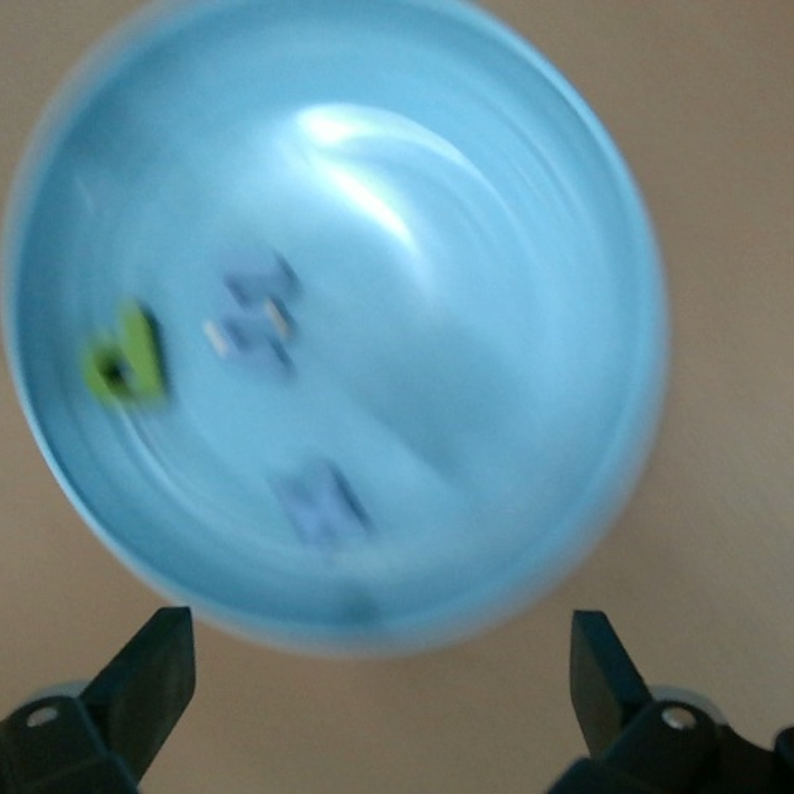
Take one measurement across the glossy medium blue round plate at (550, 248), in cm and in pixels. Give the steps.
Physical size ≈ 20.1 cm
Opposite edges: (5, 326), (667, 326)
Size in pixels = 667 - 5 = 662 px
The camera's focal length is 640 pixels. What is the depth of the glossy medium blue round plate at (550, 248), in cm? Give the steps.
Distance = focal length * physical size / size in pixels = 640 * 20.1 / 662 = 19.4 cm
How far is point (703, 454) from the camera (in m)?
0.211
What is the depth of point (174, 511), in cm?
22.3
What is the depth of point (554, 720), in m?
0.236
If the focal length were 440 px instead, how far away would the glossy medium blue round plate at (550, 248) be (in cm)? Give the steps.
Distance = focal length * physical size / size in pixels = 440 * 20.1 / 662 = 13.4 cm
